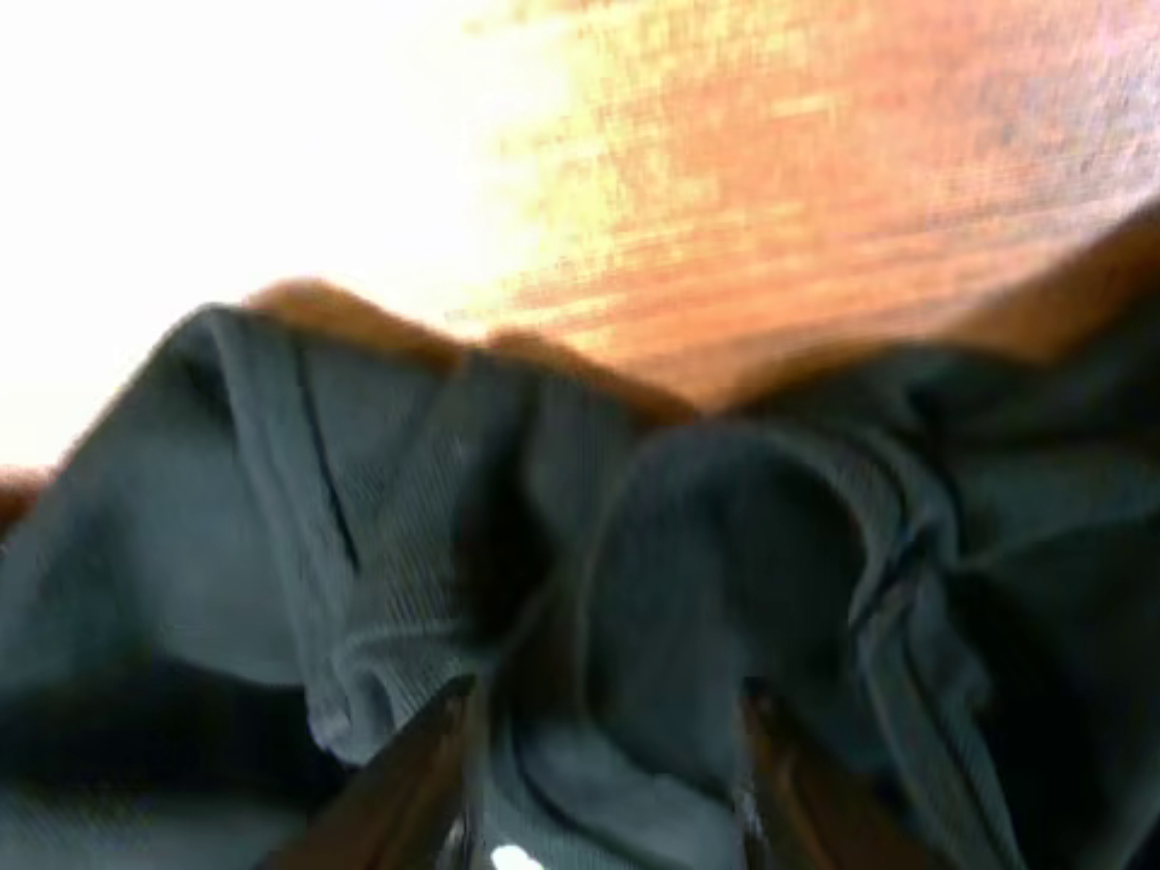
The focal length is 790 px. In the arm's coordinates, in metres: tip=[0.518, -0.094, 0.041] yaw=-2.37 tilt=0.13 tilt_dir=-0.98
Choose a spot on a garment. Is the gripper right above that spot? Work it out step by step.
Garment: at (1033, 564)
Where the gripper would land: (607, 636)
Offset right in the picture ~ 0.066 m
Offset up in the picture ~ 0.005 m
Picture right, in the arm's axes = (cos(yaw), sin(yaw)) = (cos(-2.37), sin(-2.37)) = (-0.717, -0.697)
Picture up, in the arm's axes = (-sin(yaw), cos(yaw)) = (0.697, -0.717)
Move = offset right * picture right + offset up * picture up = 0.066 * (-0.717, -0.697) + 0.005 * (0.697, -0.717) = (-0.044, -0.050) m
Goal = tip + move = (0.518, -0.094) + (-0.044, -0.050) = (0.474, -0.144) m
Distance to move = sqrt((-0.044)**2 + (-0.050)**2) = 0.067 m
Lined up (within 0.02 m)? 0.067 >= 0.02, so no
